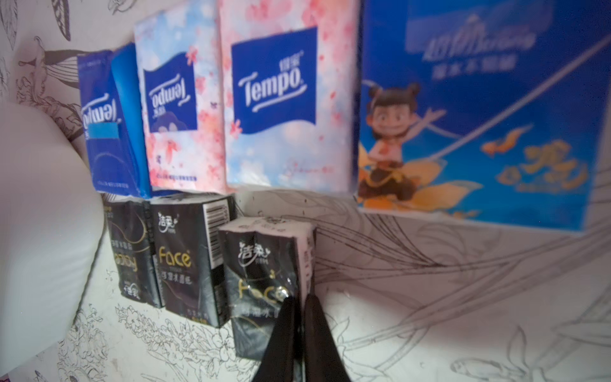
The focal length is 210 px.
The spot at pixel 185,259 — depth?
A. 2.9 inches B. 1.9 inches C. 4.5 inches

C

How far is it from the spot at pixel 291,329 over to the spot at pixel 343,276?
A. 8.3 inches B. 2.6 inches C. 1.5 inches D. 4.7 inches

C

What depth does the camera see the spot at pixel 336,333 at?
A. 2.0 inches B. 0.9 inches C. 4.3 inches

C

